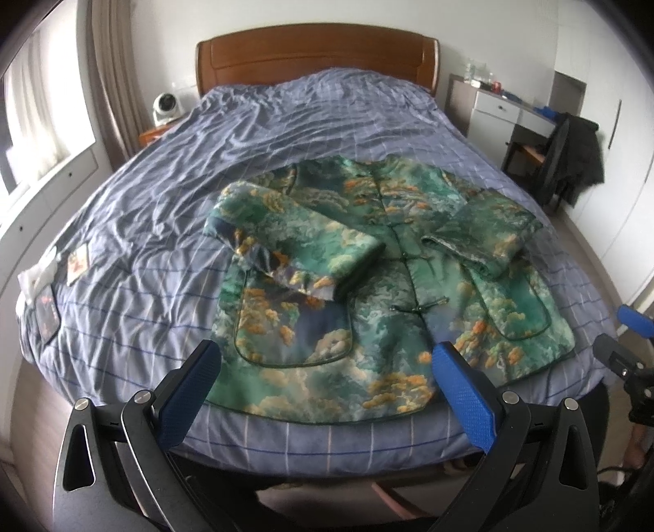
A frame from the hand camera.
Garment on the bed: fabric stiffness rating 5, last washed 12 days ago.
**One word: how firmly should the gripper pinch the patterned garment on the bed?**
Gently

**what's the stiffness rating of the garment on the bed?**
The garment's fabric stiffness rating is 5.

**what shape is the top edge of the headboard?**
Gently curved, with rounded corners

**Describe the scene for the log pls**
A green patterned jacket is spread out on a bed with a blue-grey checked cover, its sleeves folded in over the front. Behind it are a wooden headboard, a small white camera-like device on the left and a white desk on the right with dark clothing over a chair. Black grippers with blue pads reach in from the bottom and right edges.

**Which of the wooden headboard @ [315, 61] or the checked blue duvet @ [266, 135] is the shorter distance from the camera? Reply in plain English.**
Measured from the camera, the closer of the wooden headboard @ [315, 61] and the checked blue duvet @ [266, 135] is the checked blue duvet.

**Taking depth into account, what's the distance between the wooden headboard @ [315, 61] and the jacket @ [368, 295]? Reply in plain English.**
As the crow flies, the wooden headboard @ [315, 61] to the jacket @ [368, 295] is 188.8 centimeters.

